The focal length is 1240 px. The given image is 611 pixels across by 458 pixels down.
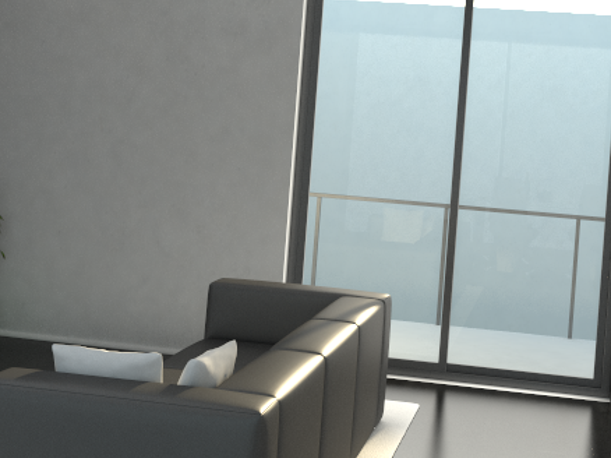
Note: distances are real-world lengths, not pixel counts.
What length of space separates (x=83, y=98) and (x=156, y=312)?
1.42 m

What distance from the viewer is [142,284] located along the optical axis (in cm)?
782

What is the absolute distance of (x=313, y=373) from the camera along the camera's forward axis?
4444mm

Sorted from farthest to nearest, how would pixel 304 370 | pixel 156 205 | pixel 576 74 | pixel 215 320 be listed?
pixel 156 205, pixel 576 74, pixel 215 320, pixel 304 370

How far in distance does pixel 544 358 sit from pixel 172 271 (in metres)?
2.34

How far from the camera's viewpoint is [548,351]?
24.5ft

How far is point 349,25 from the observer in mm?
7526

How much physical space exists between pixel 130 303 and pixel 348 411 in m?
2.91

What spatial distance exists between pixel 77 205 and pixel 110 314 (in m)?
0.71

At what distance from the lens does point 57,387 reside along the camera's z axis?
12.8 ft

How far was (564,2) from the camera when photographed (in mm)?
7269

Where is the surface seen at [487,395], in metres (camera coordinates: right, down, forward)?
(1.05, 0.96, 7.23)

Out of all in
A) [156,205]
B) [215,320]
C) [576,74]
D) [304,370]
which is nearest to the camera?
[304,370]

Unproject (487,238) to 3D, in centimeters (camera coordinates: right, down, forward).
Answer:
(110, 5, 748)

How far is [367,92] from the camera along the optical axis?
7.53 meters

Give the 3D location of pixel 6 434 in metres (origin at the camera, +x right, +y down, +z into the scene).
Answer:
(-0.91, 0.62, 3.89)

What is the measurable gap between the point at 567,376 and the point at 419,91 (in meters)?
1.92

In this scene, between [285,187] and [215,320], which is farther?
[285,187]

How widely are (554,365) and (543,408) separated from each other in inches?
20.2

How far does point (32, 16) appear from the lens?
7846 millimetres

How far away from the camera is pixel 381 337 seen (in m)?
6.09

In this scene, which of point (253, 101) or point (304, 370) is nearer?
point (304, 370)
